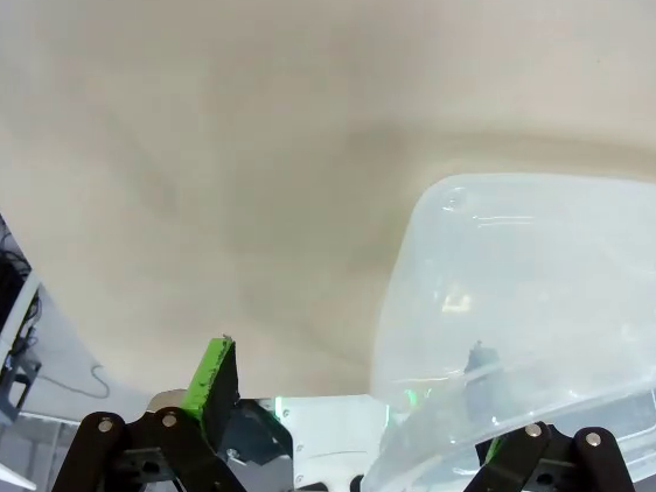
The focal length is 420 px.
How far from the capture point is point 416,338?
0.763 feet

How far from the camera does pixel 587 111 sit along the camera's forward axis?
13.4cm

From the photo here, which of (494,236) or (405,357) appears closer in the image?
(494,236)

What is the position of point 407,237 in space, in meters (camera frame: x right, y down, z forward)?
(0.034, -0.004, 0.179)

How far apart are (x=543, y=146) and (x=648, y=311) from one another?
7.23 inches

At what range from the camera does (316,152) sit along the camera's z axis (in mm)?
149

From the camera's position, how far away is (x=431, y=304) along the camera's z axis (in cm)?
21.2

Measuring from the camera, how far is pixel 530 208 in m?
0.168

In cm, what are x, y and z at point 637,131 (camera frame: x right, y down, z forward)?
(12.9, -4.8, 13.9)

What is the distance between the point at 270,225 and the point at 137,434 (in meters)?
0.102

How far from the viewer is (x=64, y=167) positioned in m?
0.147

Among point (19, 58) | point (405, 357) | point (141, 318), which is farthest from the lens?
point (405, 357)

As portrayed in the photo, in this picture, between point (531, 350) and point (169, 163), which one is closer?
point (169, 163)

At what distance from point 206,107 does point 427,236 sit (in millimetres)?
104

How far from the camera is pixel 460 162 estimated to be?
0.153m

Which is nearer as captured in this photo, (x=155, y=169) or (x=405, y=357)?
(x=155, y=169)

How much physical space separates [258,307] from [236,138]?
0.096 m

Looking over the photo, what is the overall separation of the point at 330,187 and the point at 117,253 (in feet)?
0.347

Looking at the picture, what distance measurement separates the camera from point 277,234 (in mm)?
176

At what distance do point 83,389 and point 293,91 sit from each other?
108.90 inches

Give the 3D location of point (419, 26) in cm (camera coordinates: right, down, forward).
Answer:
(2.8, -6.8, 11.6)

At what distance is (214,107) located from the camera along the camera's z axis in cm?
13.5

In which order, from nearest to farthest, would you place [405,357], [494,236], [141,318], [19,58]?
[19,58]
[494,236]
[141,318]
[405,357]
